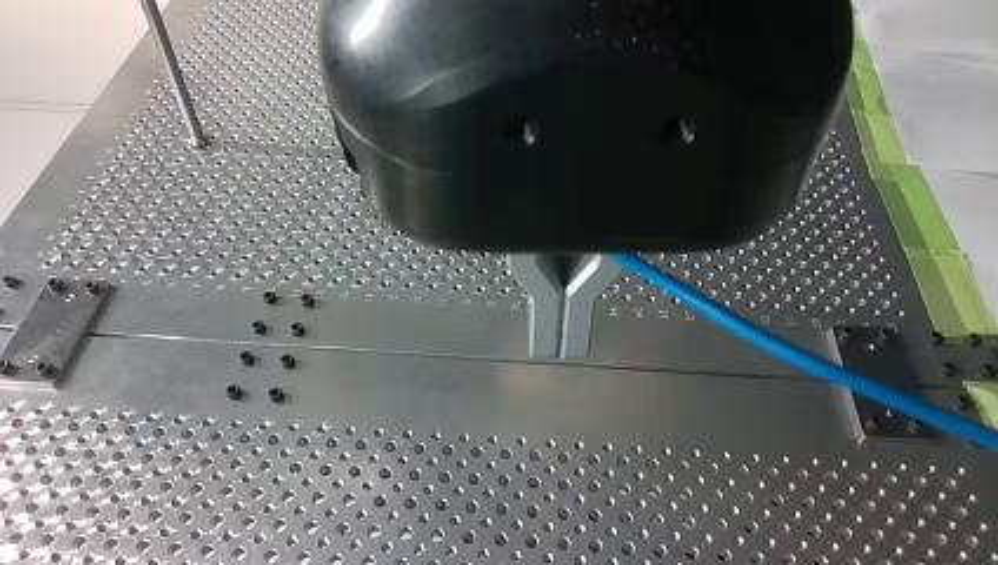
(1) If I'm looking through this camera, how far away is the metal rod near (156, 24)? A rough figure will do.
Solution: 61 cm
